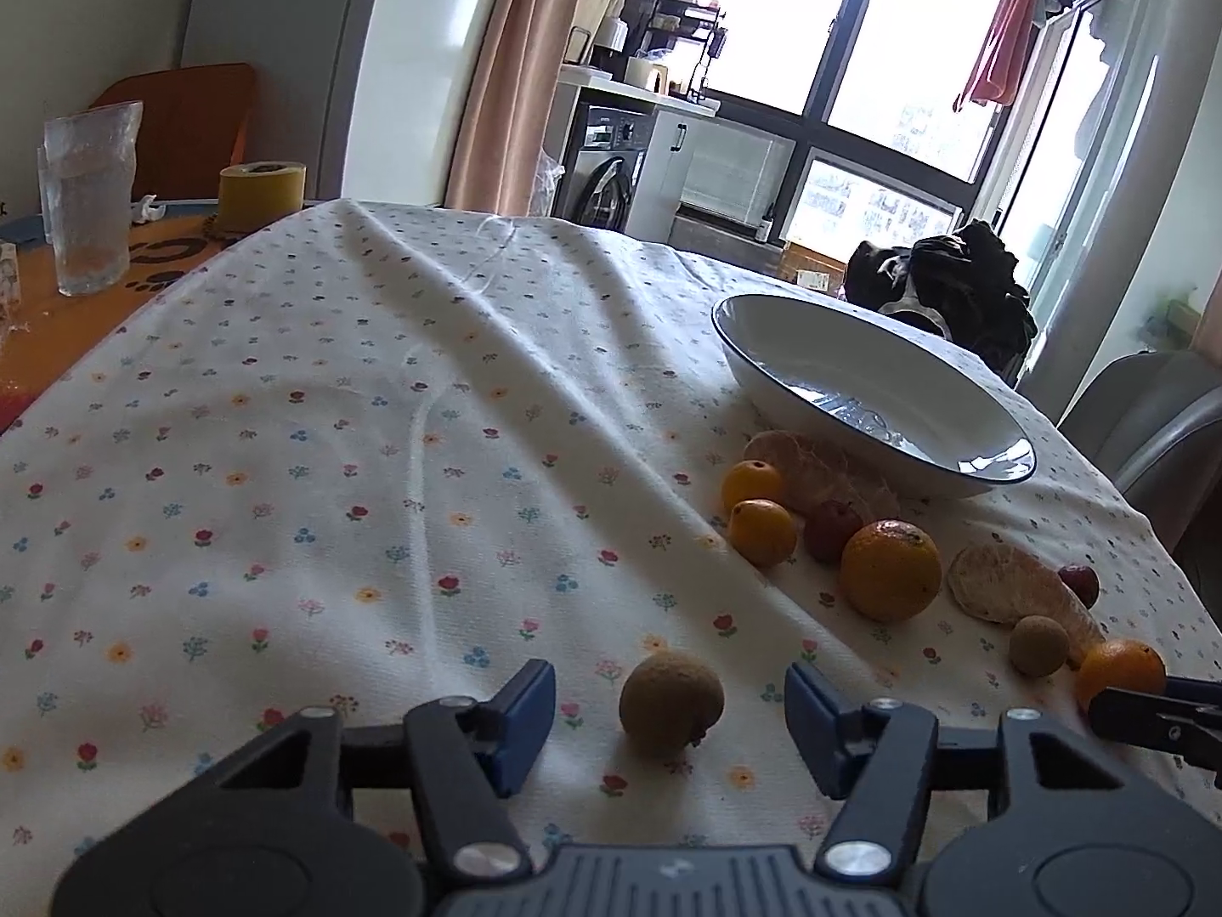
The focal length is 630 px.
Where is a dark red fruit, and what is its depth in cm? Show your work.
Pixel: (833, 523)
Edges: (811, 556), (847, 503)
Size in the image = sqrt((847 - 811)**2 + (556 - 503)**2) = 64 px
True size ~ 2.6 cm
Distance from the camera = focal length * true size / size in the image = 630 * 2.6 / 64 = 25.6 cm
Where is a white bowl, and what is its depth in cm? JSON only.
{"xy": [828, 373], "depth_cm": 40.3}
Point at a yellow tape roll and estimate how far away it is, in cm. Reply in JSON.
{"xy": [257, 193], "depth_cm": 38.3}
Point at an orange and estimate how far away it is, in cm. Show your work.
Pixel: (890, 561)
Edges: (881, 521), (898, 619)
Size in the image = sqrt((898 - 881)**2 + (619 - 521)**2) = 99 px
True size ~ 3.7 cm
Distance from the camera = focal length * true size / size in the image = 630 * 3.7 / 99 = 23.5 cm
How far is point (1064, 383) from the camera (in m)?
1.249
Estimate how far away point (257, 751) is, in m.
0.074
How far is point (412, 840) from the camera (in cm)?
12.0
